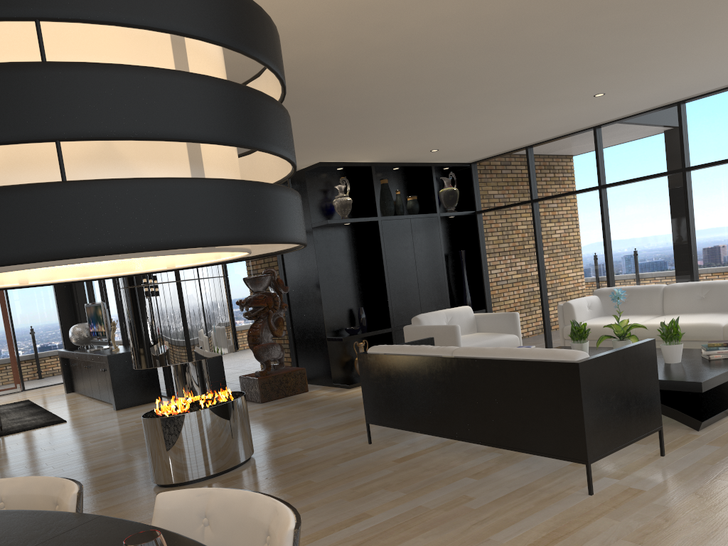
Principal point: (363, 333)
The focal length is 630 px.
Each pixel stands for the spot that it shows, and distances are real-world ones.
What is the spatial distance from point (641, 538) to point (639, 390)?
112 centimetres

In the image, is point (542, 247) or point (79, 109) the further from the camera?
point (542, 247)

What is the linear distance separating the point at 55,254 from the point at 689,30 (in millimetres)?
4940

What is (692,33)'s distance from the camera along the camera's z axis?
4364mm

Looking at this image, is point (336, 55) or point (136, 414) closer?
point (336, 55)

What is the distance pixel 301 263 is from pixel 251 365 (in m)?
1.49

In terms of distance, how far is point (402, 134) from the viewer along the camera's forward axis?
6474 millimetres

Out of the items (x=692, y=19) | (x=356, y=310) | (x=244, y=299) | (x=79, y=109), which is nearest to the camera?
(x=79, y=109)

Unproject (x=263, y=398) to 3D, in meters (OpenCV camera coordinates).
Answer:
(-1.19, 0.78, 7.45)

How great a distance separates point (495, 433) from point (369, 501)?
0.90 m

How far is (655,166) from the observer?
6.92 m

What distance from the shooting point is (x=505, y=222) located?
28.4 feet

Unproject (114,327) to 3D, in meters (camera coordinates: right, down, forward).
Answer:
(-3.45, -0.08, 8.69)

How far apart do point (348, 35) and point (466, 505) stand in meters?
2.77

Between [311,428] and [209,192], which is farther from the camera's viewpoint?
[311,428]

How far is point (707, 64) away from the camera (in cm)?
524

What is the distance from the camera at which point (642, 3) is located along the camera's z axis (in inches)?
145

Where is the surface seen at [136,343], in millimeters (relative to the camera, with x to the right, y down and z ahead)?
(-1634, 71, 4501)

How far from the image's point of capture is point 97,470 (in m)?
5.33

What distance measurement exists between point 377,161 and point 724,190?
3.85 m

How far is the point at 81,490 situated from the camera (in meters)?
2.02

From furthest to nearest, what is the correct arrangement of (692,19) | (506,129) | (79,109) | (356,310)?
(356,310), (506,129), (692,19), (79,109)

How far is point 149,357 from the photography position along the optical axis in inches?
176
